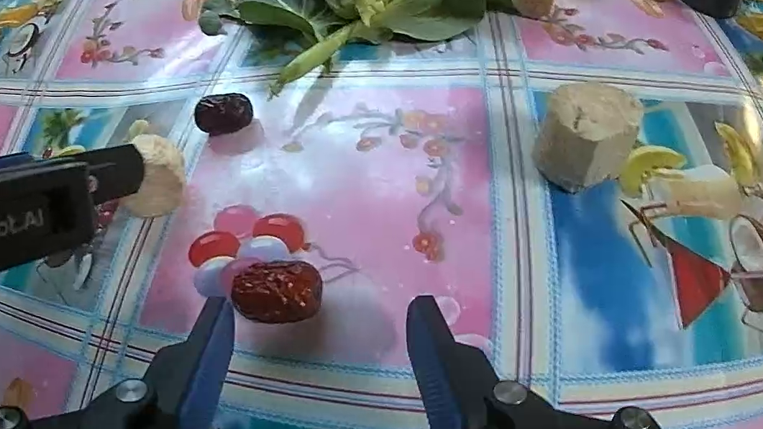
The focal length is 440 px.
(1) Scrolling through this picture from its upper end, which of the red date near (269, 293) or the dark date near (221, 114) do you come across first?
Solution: the dark date
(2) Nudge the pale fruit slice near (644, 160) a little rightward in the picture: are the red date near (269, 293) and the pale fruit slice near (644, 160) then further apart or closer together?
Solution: further apart
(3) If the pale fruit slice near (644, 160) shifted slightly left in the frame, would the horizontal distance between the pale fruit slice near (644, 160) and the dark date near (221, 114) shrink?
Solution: yes
